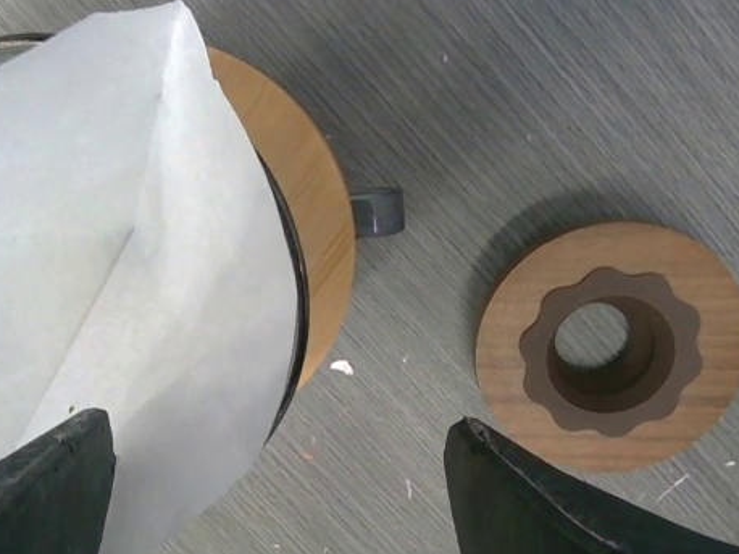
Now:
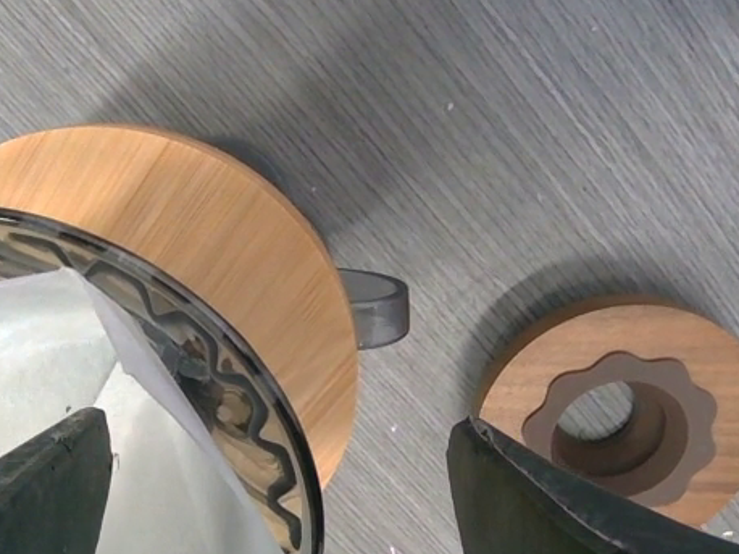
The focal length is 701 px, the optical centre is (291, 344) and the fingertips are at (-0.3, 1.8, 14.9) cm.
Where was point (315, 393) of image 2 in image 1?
[319, 260]
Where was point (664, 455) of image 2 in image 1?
[654, 372]
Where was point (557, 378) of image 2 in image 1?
[548, 294]
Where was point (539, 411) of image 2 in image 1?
[534, 326]
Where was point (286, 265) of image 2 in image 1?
[290, 148]
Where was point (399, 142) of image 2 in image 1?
[402, 93]
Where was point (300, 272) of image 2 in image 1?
[302, 153]
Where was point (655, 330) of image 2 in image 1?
[637, 246]
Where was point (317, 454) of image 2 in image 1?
[315, 333]
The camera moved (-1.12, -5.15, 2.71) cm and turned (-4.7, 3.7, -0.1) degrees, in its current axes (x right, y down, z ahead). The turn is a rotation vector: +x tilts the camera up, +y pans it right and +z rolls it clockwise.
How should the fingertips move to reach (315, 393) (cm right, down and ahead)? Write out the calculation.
Same point in image 1: (319, 260)
Lens distortion: small
With the camera's turn undone = (319, 260) rotated by (4.7, -3.7, 0.1) degrees = (274, 201)
Parallax in y = 201 − 393 = -192 px
Pixels from centre = 201 − 344 = -143 px
Depth = (focal length × move down − pixels from centre × move ahead) ÷ parallax = (701 × (-5.15) − (-143) × 2.71) ÷ (-192) = (-3610.15 − (-387.53)) ÷ (-192) = -3222.62 ÷ (-192) = 16.8 cm
Right of the camera = (x − centre x) × depth ÷ focal length = (315 − 291) × 16.8 ÷ 701 = 0.6 cm
Down from the camera = (y − centre y) × depth ÷ focal length = (393 − 344) × 16.8 ÷ 701 = 1.2 cm
Offset = (right, down, depth) − fingertips = (0.6, 1.2, 16.8) − (-0.3, 1.8, 14.9) = (0.9, -0.6, 1.9) cm
Would the fingertips close on that exact spot? no
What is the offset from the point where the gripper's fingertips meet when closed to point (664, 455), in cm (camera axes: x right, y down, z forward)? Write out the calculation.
Same point in image 1: (654, 372)
Lens distortion: small
With the camera's turn undone = (654, 372) rotated by (4.7, -3.7, 0.1) degrees = (598, 315)
Parallax in y = 315 − 455 = -140 px
Pixels from centre = 315 − 344 = -29 px
Depth = (focal length × move down − pixels from centre × move ahead) ÷ parallax = (701 × (-5.15) − (-29) × 2.71) ÷ (-140) = (-3610.15 − (-78.59)) ÷ (-140) = -3531.56 ÷ (-140) = 25.2 cm
Right of the camera = (x − centre x) × depth ÷ focal length = (664 − 291) × 25.2 ÷ 701 = 13.4 cm
Down from the camera = (y − centre y) × depth ÷ focal length = (455 − 344) × 25.2 ÷ 701 = 4.0 cm
Offset = (right, down, depth) − fingertips = (13.4, 4.0, 25.2) − (-0.3, 1.8, 14.9) = (13.7, 2.2, 10.3) cm
Would the fingertips close on that exact spot? no
